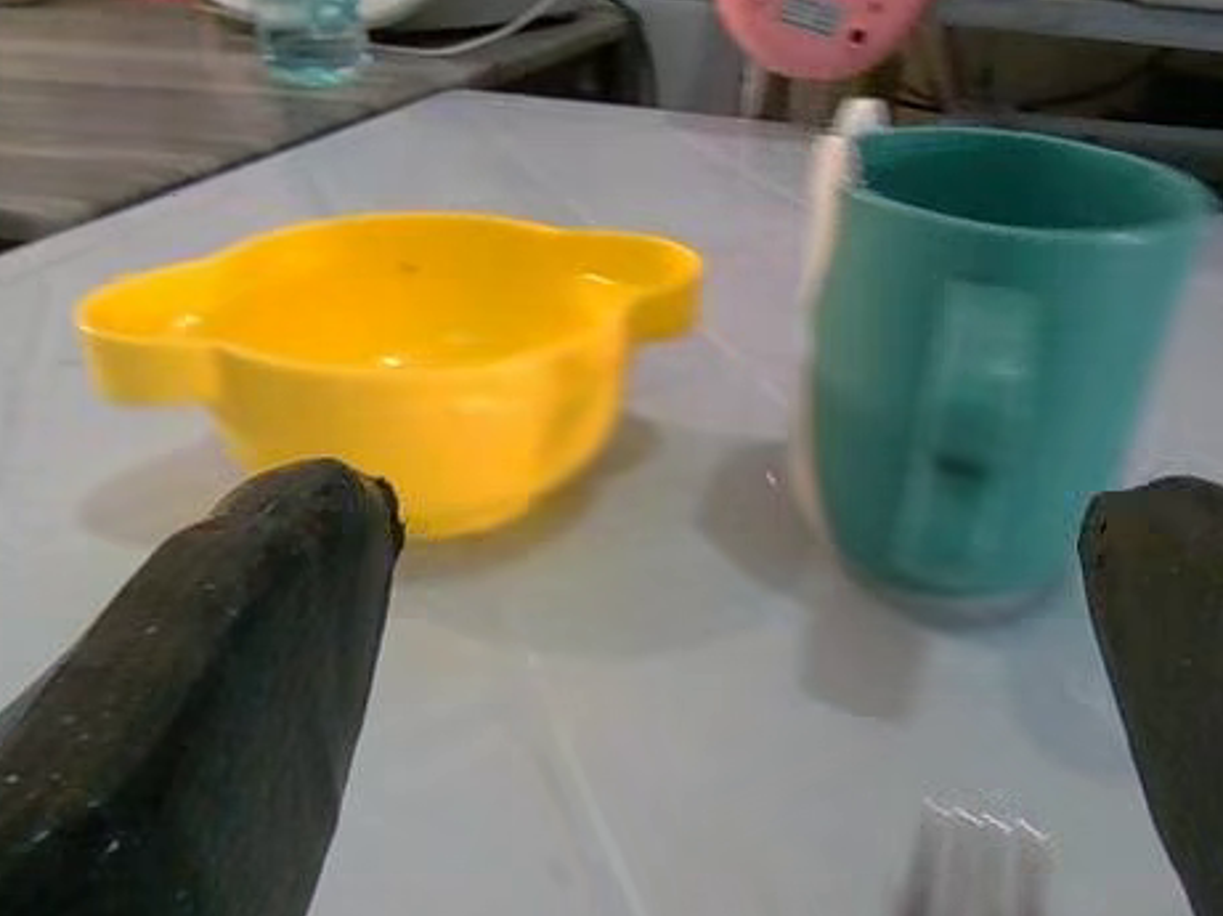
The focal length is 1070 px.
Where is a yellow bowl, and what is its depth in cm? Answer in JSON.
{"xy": [436, 311], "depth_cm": 31.2}
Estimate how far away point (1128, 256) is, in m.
0.188
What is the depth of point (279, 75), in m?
0.717
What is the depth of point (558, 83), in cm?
91.5
